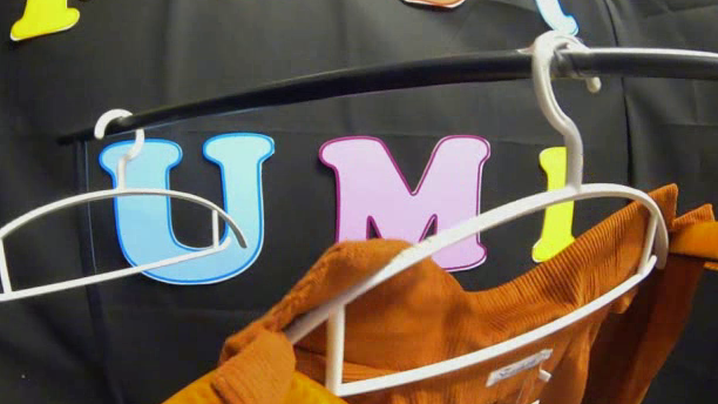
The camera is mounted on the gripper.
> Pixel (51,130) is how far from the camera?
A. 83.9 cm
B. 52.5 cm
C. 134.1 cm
B.
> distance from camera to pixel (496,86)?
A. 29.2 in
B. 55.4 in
A.
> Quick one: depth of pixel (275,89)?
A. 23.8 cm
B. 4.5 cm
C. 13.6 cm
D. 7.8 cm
A.
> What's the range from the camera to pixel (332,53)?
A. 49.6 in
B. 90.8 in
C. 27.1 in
C.
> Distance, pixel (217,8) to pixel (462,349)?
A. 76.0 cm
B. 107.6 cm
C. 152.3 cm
A.
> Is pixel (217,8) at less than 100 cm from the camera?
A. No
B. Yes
B.
